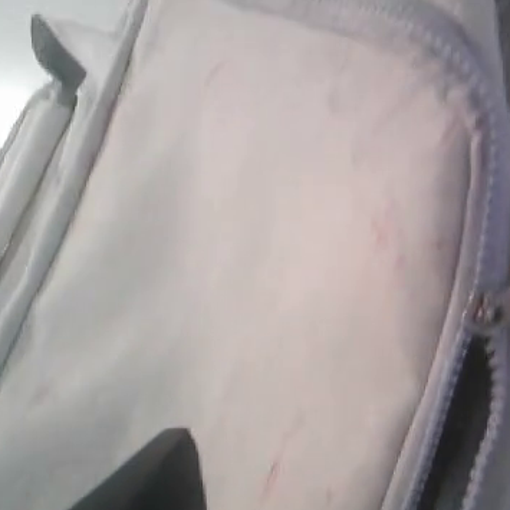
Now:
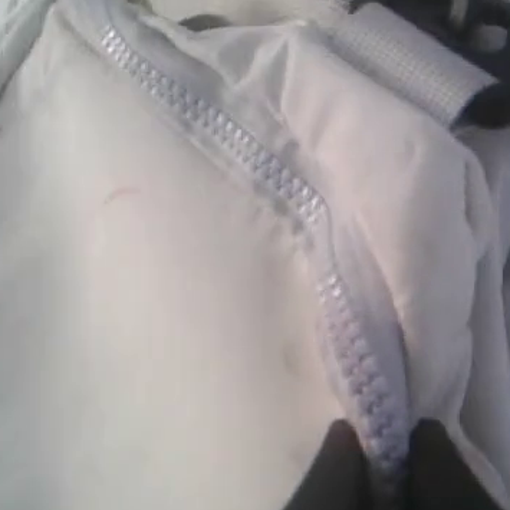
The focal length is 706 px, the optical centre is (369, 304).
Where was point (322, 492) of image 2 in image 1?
on the gripper
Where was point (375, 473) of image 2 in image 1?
on the gripper
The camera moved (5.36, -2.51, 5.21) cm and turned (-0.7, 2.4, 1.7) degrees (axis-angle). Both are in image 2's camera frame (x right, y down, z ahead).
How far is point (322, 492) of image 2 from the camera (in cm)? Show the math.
Match in image 1: it moves with the camera, so can't triangulate
Depth ≈ 9.3 cm
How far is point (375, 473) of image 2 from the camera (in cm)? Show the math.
Match in image 1: it moves with the camera, so can't triangulate
Depth ≈ 10.1 cm
